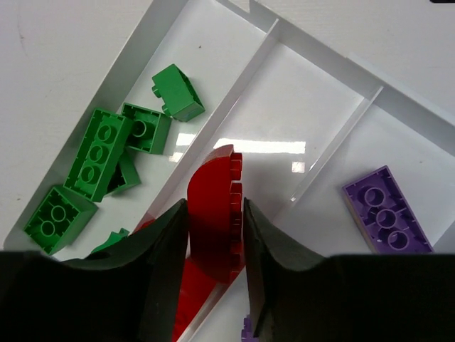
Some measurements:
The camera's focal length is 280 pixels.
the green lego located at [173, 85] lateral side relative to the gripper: Left.
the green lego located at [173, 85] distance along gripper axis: 0.089 m.
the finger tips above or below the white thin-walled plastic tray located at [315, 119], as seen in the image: Below.
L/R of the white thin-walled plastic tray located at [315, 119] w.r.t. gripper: Right.
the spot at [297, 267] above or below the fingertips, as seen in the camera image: Below.
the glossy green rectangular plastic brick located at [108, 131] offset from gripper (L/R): 0.084 m to the left.
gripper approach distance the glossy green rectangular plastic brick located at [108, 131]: 0.075 m.
